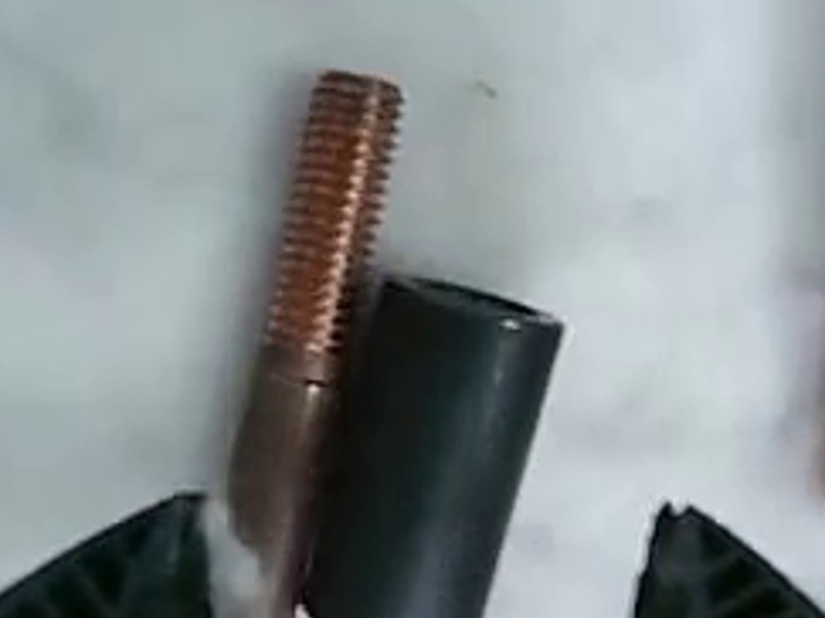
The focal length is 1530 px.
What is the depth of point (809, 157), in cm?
15.2
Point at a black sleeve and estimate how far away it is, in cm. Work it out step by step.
Position in the image: (436, 470)
Opposite edges: (330, 444), (513, 496)
Size in the image = √((513 - 330)² + (496 - 444)²) = 190 px
Actual size ≈ 1.8 cm
Distance from the camera = focal length · actual size / size in the image = 1530 · 1.8 / 190 = 14.5 cm
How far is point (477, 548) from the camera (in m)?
0.143
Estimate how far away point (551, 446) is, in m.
0.155
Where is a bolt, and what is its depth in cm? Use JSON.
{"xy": [290, 382], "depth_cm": 14.3}
